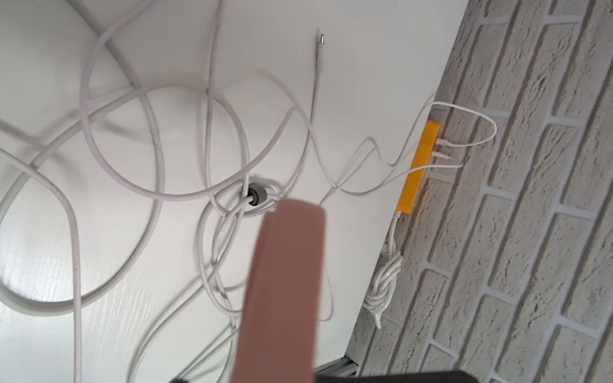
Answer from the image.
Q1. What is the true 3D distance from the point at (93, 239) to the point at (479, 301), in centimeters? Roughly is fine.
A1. approximately 60 centimeters

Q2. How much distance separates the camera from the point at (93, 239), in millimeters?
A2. approximately 220 millimeters

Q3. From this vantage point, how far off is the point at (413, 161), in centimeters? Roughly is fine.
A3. approximately 65 centimeters

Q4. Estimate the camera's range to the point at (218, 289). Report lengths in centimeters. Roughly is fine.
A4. approximately 34 centimeters

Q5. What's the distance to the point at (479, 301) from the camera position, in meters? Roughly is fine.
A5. approximately 0.64 meters

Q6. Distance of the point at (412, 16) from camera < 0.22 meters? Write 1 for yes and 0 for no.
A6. 0

